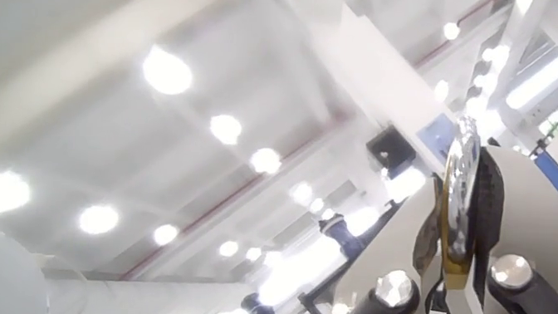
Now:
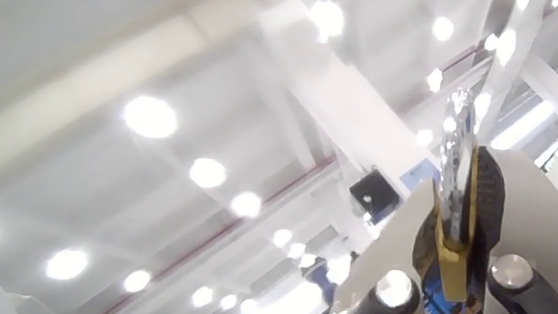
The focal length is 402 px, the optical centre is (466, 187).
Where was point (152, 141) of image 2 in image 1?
[170, 97]
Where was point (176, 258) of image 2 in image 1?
[201, 213]
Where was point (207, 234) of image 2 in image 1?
[229, 189]
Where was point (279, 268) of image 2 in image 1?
[300, 222]
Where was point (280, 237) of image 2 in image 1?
[300, 193]
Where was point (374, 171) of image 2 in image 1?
[390, 127]
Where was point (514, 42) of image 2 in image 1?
out of view
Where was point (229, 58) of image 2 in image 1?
[241, 11]
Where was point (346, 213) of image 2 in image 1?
[364, 169]
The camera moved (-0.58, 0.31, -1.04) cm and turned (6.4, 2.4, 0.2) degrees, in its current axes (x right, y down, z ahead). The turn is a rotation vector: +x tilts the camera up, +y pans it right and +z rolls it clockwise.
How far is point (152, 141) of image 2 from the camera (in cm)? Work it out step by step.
In image 1: (170, 97)
Lens distortion: too large to triangulate
Estimated depth ≈ 408.5 cm
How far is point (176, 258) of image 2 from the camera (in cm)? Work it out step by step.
In image 1: (201, 213)
Lens distortion: too large to triangulate
Estimated depth ≈ 575.4 cm
